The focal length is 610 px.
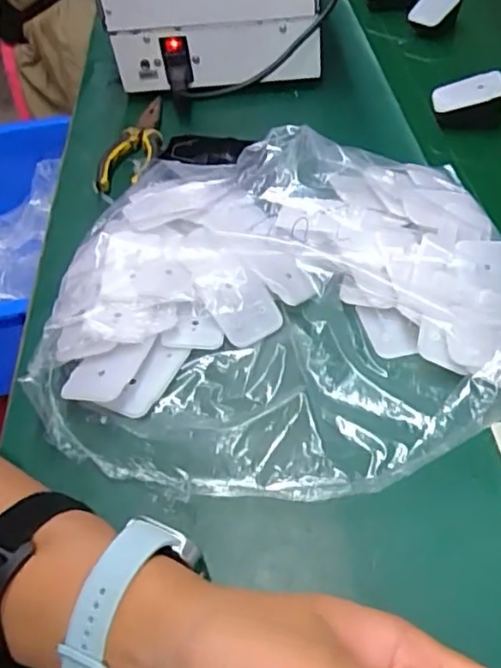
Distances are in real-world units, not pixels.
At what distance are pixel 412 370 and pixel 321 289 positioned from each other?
0.299 feet

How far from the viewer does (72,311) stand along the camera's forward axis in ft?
1.39

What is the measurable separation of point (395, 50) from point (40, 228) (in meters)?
0.51

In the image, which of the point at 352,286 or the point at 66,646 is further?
the point at 352,286

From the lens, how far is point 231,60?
0.63 meters

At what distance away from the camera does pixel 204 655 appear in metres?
0.21

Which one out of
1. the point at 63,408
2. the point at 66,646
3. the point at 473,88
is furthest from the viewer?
the point at 473,88

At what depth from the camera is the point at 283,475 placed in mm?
360

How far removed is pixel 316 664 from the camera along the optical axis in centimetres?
20.0

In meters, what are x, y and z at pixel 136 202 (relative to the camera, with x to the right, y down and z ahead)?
(-0.090, -0.107, 0.499)

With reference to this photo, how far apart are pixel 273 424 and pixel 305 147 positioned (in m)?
0.22

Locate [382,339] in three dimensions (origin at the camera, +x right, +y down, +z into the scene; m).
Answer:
(0.094, 0.003, 0.421)

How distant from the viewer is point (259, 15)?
1.962ft

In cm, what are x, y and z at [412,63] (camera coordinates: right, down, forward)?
(20.9, -34.7, 75.5)

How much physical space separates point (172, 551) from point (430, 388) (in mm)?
201

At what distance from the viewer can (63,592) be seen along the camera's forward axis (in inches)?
10.89

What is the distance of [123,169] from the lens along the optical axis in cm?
56.2

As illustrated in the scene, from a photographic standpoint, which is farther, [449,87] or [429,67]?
[429,67]

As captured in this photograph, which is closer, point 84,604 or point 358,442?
point 84,604

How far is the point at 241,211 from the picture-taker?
0.47 meters

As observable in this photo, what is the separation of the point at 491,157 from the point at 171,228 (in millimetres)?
350

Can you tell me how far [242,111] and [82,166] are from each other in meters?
0.18

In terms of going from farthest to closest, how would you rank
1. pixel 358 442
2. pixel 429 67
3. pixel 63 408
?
pixel 429 67
pixel 63 408
pixel 358 442
